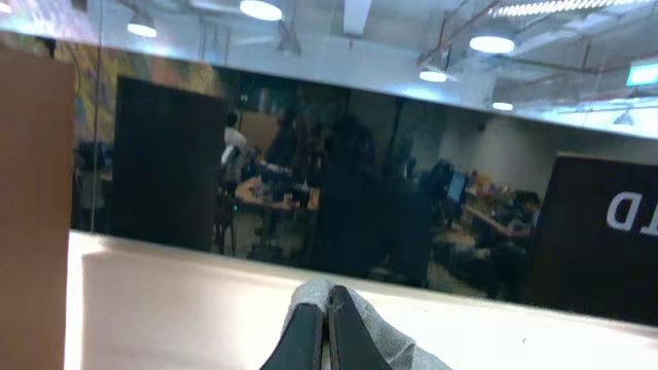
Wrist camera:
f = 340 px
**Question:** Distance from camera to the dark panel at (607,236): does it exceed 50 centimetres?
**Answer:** yes

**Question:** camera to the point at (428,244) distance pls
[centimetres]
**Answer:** 77.2

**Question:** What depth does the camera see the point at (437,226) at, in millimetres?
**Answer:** 766

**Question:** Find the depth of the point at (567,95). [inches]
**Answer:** 28.2

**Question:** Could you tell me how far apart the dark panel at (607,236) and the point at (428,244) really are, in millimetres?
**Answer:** 412

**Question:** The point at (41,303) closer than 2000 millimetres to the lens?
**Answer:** yes

